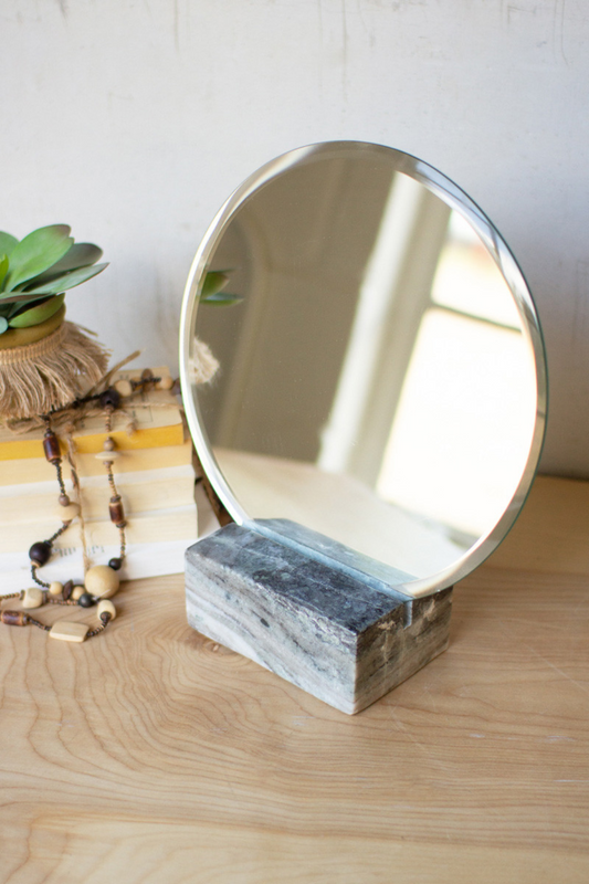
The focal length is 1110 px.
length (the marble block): 0.14 meters
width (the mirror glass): 0.24 meters
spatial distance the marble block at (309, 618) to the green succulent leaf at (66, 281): 0.24 meters
